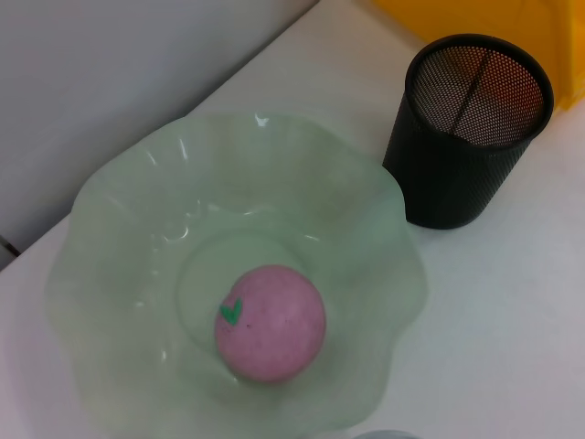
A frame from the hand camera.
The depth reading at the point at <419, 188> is 363 mm.
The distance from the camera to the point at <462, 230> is 398 mm.
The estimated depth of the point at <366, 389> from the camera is 312 mm.
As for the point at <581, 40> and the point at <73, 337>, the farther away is the point at <581, 40>.
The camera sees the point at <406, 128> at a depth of 336 mm.
